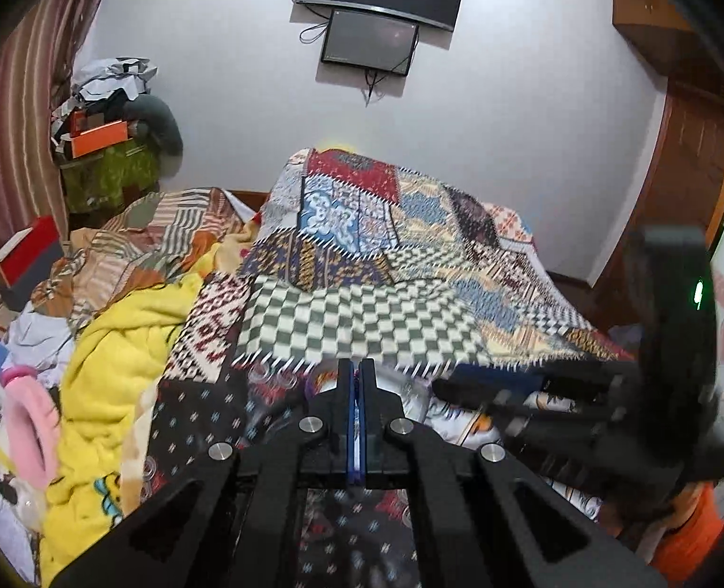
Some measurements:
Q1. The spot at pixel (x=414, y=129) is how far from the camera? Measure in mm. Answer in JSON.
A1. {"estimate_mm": 1262}

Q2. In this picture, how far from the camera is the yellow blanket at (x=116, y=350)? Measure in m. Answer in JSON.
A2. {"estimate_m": 0.241}

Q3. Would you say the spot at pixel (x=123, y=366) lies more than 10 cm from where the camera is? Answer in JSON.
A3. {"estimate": true}

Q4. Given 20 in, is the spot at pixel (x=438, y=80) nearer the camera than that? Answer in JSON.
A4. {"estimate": false}

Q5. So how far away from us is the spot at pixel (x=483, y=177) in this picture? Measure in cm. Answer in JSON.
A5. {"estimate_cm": 142.1}

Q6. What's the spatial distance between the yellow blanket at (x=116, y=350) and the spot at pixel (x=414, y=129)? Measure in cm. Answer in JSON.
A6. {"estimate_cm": 145.0}

